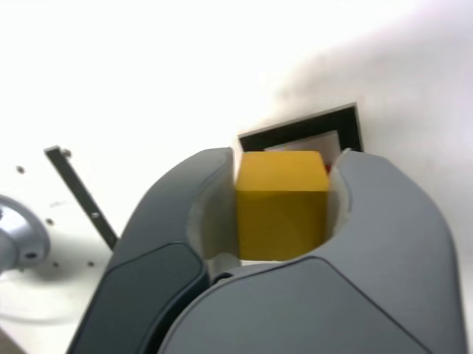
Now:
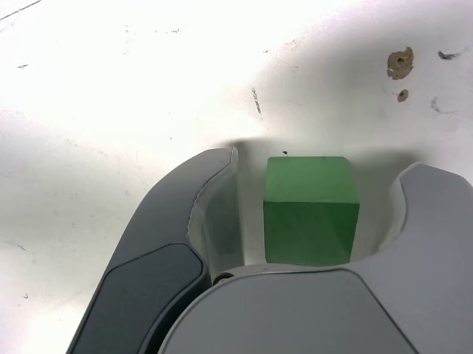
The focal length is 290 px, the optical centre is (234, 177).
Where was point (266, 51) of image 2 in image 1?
hidden
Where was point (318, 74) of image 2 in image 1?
hidden
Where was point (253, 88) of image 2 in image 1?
hidden
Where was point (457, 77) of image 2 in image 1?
hidden
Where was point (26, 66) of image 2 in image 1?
hidden
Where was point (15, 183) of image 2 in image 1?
hidden
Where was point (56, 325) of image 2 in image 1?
out of view
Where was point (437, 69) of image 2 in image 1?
hidden
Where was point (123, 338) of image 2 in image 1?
on the gripper
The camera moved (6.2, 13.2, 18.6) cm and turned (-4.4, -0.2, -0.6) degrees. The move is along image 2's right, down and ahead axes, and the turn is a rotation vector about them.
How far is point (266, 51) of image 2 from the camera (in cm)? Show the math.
In image 1: hidden, so can't triangulate
Estimated depth ≈ 12.7 cm
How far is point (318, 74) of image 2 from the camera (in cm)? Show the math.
In image 1: hidden, so can't triangulate
Estimated depth ≈ 12.8 cm
